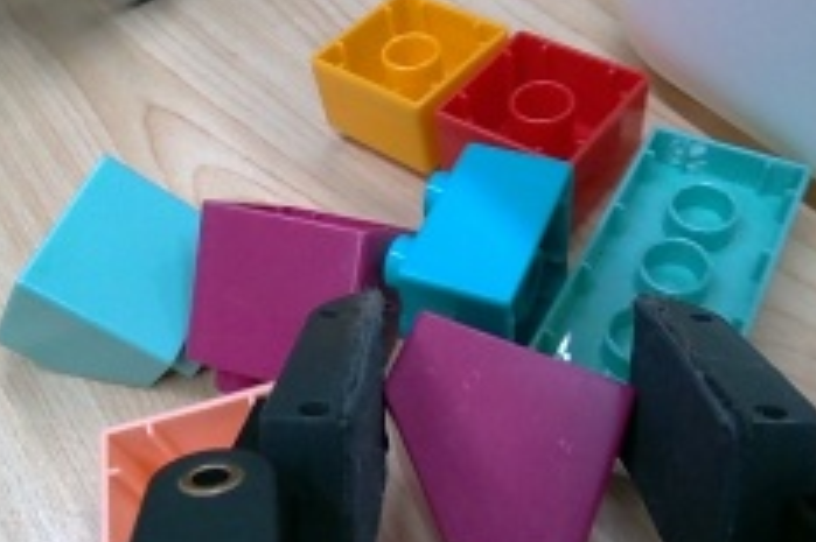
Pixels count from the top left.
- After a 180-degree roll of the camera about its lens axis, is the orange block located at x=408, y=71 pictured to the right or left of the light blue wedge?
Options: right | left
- left
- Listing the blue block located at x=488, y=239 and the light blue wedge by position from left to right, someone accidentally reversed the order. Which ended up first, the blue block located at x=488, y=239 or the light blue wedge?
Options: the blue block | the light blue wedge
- the blue block
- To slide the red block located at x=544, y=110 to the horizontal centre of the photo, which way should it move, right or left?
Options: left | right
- left
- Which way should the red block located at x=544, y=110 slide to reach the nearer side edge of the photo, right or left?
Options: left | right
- right
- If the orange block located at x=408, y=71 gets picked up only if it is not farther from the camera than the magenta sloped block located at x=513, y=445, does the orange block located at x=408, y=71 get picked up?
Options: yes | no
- no
